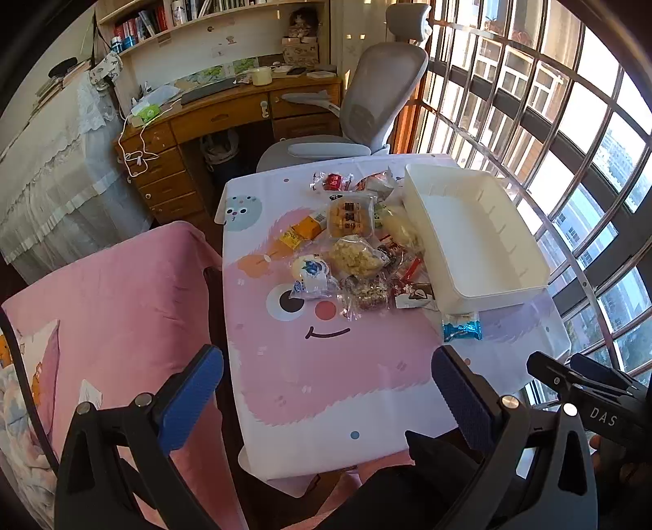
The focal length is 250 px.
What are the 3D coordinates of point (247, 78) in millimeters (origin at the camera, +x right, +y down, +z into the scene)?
(-383, -987, 923)

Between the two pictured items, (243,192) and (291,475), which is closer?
(291,475)

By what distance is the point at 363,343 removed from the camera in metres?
0.373

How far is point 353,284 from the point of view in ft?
1.332

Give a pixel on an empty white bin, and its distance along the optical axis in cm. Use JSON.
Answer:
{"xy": [472, 232], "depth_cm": 48.5}

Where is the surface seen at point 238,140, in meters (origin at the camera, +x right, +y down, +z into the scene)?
(-0.550, -0.866, 1.371)

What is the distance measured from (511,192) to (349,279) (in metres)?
0.587

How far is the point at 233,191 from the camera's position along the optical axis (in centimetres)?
56.9

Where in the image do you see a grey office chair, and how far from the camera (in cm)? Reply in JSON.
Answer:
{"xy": [367, 110], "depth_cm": 75.3}

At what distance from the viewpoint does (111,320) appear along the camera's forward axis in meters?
0.517

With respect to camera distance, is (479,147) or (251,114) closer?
(479,147)

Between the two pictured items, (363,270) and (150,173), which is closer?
(363,270)

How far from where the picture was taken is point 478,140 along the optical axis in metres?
0.609

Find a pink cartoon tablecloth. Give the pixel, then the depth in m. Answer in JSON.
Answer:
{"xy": [326, 366], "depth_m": 0.357}

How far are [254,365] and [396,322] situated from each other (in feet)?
0.771

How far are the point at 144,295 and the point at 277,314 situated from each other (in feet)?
1.450

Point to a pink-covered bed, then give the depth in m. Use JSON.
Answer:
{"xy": [114, 310], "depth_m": 0.533}

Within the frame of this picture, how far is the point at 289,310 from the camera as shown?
0.406 m

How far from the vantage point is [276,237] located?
1.591 ft

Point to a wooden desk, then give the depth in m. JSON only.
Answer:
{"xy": [212, 122], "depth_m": 0.944}

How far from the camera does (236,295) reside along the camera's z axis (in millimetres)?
422

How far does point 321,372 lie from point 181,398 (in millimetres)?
301

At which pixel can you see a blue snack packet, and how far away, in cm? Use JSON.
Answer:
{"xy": [462, 326], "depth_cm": 35.6}
